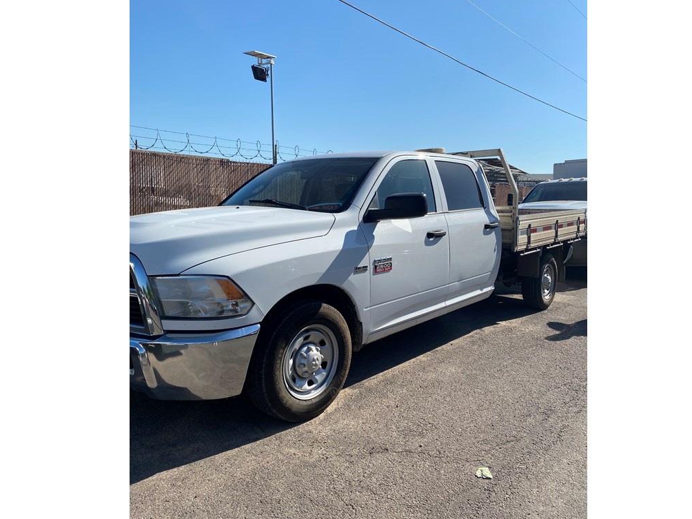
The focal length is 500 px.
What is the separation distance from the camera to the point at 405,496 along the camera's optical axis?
2567mm

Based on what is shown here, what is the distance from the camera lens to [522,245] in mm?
5786

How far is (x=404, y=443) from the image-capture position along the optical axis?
3.10 metres

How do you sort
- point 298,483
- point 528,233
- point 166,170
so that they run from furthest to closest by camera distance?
point 166,170 > point 528,233 > point 298,483

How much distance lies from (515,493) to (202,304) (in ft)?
6.55

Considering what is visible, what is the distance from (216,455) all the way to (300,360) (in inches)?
30.6

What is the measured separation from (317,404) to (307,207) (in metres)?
1.55

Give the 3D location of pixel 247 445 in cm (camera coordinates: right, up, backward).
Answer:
(-62, -116, -311)

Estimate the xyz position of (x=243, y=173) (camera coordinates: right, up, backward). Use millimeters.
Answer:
(-2733, 2301, -13433)

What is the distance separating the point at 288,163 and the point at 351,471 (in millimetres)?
3023

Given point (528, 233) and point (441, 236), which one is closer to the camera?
point (441, 236)

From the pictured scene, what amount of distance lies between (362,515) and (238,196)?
3.03 m

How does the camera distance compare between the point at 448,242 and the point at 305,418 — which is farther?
the point at 448,242

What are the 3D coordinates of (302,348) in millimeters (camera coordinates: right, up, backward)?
(-292, -602, -3376)

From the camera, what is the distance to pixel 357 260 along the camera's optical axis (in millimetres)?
3620

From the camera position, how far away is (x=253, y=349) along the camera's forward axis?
10.1 ft

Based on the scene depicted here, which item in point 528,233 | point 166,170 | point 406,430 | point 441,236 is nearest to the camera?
point 406,430

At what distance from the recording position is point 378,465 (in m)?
2.87

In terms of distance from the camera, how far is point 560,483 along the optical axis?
8.78 ft

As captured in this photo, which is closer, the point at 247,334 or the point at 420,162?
the point at 247,334

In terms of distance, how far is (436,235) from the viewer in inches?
172

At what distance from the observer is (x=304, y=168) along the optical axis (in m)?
4.61

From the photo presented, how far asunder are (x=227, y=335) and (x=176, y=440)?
34.4 inches
